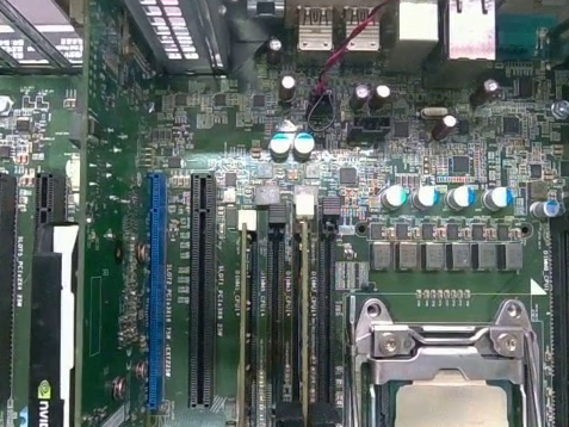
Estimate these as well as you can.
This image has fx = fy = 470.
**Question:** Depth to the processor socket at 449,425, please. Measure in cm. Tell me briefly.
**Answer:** Looks like 17.6 cm.

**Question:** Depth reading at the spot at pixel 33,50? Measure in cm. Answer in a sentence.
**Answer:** It's 17.7 cm away.

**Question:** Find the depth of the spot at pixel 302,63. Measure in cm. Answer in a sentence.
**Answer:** The depth is 19.2 cm.

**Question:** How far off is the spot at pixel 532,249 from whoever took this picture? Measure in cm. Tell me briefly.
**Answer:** About 19.1 cm.

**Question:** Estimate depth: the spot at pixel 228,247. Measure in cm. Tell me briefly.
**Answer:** Around 18.8 cm.

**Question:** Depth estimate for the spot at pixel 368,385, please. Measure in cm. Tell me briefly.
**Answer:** 18.1 cm from the camera.

